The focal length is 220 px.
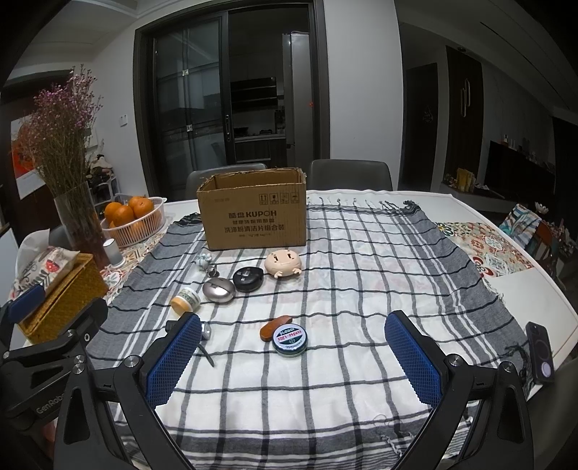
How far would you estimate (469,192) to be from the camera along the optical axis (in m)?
2.046

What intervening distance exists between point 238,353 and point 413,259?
1.326 feet

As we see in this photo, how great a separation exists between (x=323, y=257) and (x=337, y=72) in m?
1.483

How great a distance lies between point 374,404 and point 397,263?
1.008 ft

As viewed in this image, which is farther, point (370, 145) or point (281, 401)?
point (370, 145)

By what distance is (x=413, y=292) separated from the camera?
36.4cm

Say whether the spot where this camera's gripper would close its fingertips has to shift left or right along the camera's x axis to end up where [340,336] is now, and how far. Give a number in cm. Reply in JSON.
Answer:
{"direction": "right", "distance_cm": 7.0}

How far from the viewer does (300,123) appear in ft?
5.313

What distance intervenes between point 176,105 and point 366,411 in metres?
2.062

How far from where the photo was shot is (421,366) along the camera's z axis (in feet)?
0.222

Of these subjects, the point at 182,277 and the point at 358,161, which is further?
the point at 358,161

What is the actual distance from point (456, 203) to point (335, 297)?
805mm

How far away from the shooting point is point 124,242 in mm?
543

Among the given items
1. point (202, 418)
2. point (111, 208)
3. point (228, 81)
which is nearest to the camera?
point (202, 418)

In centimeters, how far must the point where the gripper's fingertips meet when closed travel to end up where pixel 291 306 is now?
23.7

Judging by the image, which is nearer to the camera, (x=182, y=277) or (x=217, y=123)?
(x=182, y=277)

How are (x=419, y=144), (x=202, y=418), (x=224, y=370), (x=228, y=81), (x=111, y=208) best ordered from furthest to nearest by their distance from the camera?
(x=419, y=144)
(x=228, y=81)
(x=111, y=208)
(x=224, y=370)
(x=202, y=418)

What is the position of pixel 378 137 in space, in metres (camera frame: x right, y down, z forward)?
(0.654, -0.848, 1.461)

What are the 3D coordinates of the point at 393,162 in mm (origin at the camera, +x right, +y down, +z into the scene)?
(810, -698, 1564)

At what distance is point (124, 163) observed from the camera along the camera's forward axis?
1.454 m

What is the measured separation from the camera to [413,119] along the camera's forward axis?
2.275 meters

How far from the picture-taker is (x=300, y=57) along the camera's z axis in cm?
130.2

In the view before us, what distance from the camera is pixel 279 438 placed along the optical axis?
182 mm

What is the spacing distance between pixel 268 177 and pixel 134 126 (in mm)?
1679

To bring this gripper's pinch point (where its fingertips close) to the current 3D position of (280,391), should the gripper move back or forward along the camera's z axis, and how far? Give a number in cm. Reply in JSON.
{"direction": "forward", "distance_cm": 10.5}

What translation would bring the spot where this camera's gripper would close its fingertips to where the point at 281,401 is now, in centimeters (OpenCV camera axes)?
(-1.4, 14.6, 9.4)

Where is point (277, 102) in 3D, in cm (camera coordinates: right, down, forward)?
(-24.8, -241.4, 309.8)
